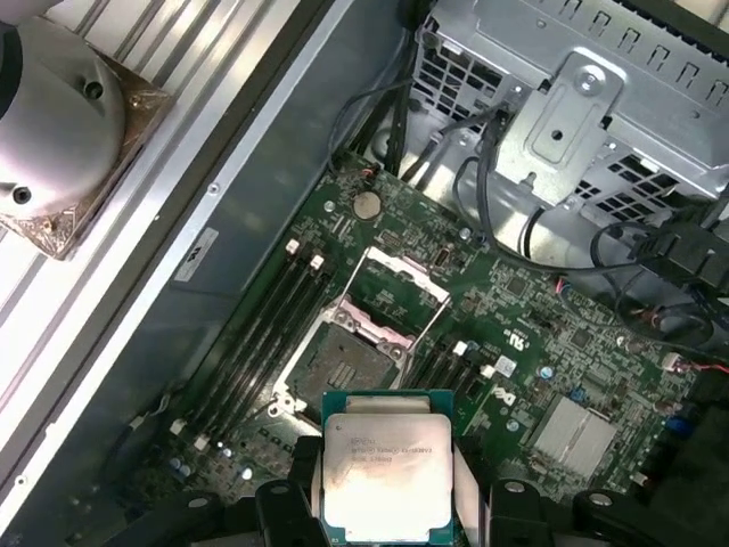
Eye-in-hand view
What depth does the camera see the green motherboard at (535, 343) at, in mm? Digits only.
323

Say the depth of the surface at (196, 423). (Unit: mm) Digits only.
317

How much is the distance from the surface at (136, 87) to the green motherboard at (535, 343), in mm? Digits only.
364

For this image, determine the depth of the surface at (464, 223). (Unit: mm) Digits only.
330

